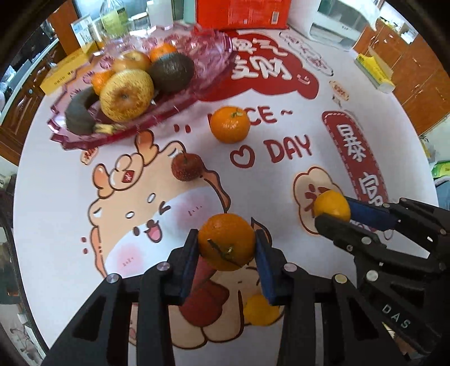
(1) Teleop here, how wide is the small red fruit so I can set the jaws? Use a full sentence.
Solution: The width of the small red fruit is 0.033 m.
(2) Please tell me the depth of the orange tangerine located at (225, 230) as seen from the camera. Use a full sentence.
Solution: The orange tangerine located at (225, 230) has a depth from the camera of 0.107 m.
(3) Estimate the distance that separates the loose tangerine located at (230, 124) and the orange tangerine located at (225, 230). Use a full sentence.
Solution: Between the loose tangerine located at (230, 124) and the orange tangerine located at (225, 230), the distance is 0.116 m.
